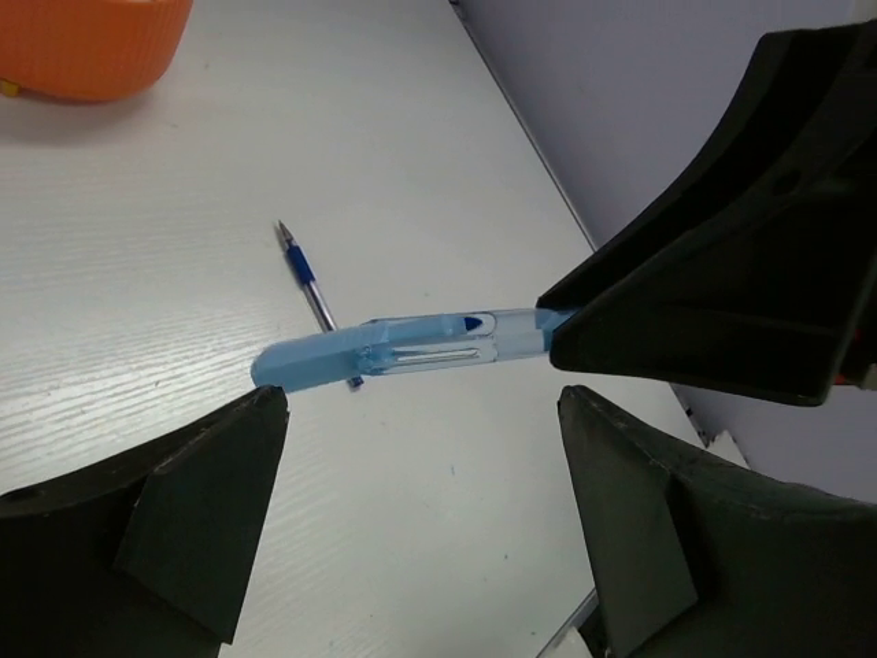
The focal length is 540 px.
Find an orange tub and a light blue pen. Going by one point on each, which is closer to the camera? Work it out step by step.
Orange tub: pixel (65, 48), depth ≈ 28.7 cm
Light blue pen: pixel (391, 346), depth ≈ 17.1 cm
Comparison: 17.1 < 28.7
Closer: light blue pen
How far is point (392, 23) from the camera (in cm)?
62.0
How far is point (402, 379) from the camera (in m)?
0.408
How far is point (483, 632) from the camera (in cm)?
35.8
